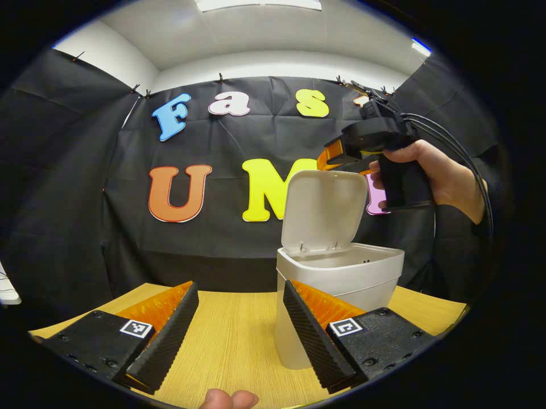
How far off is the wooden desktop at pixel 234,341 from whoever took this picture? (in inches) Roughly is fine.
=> 12 inches.
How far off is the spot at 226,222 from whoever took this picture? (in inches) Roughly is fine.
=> 27 inches.
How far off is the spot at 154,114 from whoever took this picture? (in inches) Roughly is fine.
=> 28 inches.
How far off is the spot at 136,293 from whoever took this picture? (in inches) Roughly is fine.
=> 17 inches.
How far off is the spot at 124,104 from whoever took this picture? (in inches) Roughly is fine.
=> 23 inches.
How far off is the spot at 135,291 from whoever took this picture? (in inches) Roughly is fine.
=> 18 inches.
